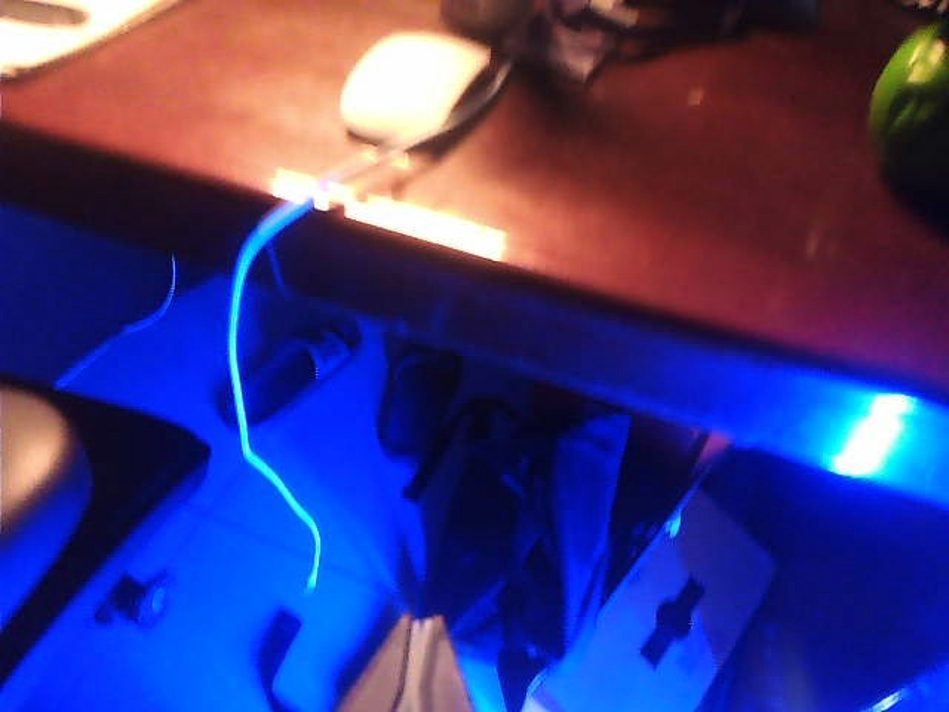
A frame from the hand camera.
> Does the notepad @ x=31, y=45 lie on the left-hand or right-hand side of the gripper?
Confirmed: left.
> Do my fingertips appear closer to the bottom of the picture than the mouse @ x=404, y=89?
Yes.
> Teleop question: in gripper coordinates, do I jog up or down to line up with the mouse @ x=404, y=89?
Move the gripper up.
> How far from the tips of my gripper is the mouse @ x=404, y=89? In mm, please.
roughly 313mm
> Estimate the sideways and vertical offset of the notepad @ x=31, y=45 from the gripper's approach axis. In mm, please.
Move 252mm left and 50mm up.
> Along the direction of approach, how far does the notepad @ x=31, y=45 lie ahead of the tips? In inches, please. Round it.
14in in the pointing direction.
